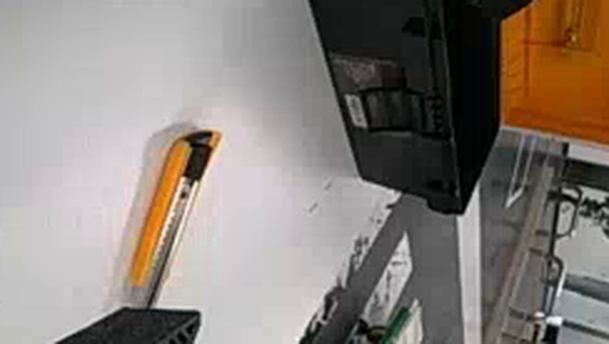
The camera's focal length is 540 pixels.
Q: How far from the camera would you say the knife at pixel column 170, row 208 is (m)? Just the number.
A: 0.425
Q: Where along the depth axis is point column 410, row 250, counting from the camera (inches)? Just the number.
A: 135.6
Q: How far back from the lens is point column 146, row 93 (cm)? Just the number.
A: 39.9
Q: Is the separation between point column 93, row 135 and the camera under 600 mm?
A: yes
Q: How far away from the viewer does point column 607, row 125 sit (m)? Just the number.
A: 0.684
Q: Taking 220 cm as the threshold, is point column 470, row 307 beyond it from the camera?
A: yes
